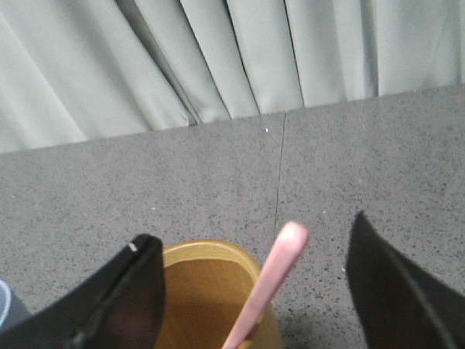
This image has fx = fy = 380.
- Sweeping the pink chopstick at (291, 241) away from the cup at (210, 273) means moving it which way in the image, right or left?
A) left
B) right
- B) right
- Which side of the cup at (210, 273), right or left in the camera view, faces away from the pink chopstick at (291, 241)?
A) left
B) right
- A) left
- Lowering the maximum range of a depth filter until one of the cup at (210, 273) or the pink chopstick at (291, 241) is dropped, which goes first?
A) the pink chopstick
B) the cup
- B) the cup
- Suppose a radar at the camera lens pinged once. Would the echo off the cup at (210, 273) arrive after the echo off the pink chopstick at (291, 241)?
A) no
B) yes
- B) yes
